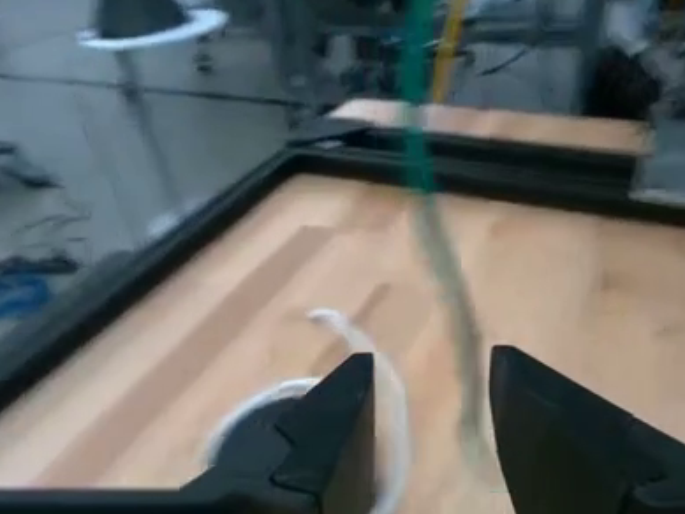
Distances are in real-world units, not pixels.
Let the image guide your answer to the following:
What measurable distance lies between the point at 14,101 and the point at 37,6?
6.508 feet

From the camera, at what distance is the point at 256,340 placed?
33.8 centimetres

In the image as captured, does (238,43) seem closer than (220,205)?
No

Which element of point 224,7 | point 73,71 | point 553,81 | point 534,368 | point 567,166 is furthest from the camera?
point 73,71

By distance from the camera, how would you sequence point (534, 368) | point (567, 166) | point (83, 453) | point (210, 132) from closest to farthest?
point (534, 368) < point (83, 453) < point (567, 166) < point (210, 132)

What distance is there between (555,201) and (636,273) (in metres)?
0.090

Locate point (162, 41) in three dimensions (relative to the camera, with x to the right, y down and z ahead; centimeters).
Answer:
(-46.2, -55.8, 153.1)

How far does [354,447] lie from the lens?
77 millimetres

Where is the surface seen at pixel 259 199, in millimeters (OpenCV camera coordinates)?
(-67, -47, 478)

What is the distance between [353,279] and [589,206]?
180mm

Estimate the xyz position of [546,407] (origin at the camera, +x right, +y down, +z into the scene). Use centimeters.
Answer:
(2.8, 2.1, 7.6)

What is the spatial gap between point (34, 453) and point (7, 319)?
155.9 centimetres

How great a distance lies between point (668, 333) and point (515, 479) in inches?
10.25

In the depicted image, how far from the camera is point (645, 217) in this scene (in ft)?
1.264

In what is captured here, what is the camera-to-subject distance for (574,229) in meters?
0.393

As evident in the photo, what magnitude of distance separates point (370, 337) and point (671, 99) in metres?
0.376

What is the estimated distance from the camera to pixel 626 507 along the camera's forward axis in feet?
0.184

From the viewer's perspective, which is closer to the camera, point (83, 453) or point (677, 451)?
point (677, 451)

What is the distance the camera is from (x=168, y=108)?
2996mm

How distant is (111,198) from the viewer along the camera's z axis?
2.223m

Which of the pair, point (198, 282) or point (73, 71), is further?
point (73, 71)

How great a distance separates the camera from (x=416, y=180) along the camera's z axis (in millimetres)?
466

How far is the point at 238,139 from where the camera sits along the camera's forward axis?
8.323ft
